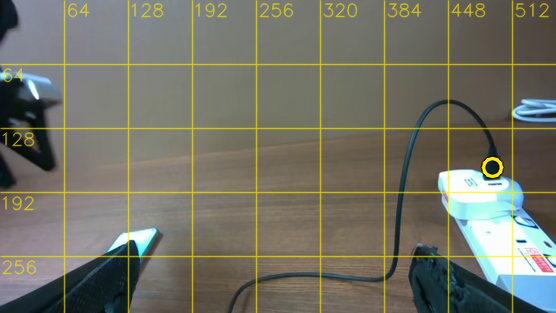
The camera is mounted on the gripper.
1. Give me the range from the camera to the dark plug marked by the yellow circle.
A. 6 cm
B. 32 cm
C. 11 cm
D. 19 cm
B.
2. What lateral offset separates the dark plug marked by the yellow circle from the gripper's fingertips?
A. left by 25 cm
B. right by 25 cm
B.
